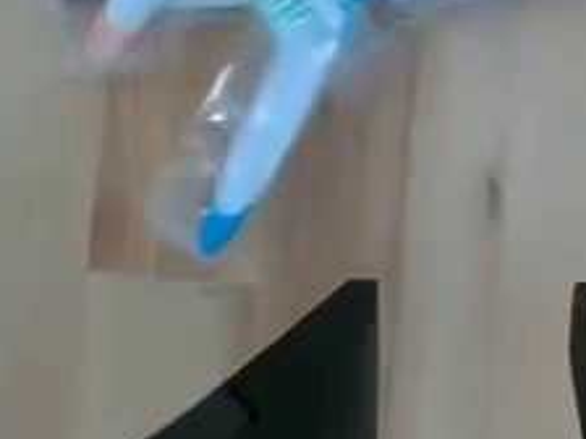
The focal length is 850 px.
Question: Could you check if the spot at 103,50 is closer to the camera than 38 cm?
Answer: Yep.

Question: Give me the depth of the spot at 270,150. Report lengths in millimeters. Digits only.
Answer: 214

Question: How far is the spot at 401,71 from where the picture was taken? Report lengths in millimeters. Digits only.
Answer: 221

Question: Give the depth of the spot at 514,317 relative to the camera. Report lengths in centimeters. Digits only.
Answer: 22.1

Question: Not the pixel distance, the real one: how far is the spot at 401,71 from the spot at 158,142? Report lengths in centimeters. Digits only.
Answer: 6.5

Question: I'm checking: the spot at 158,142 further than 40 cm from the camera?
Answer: Nope.

